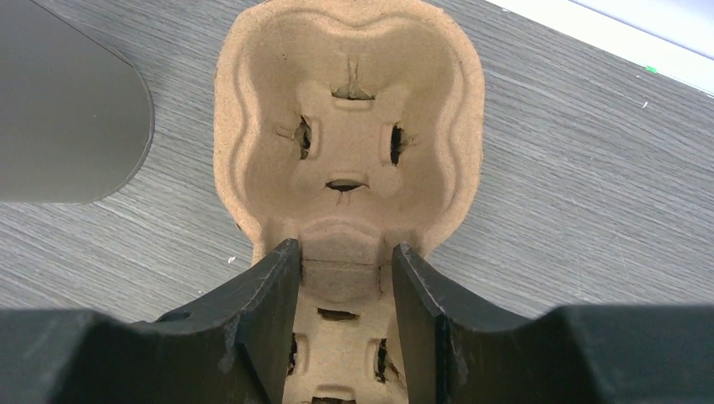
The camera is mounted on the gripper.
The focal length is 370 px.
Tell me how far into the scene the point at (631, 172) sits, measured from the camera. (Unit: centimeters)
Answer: 21.9 centimetres
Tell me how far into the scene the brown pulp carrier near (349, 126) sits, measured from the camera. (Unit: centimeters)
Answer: 18.2 centimetres
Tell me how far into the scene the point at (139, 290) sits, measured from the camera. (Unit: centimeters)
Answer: 22.5 centimetres
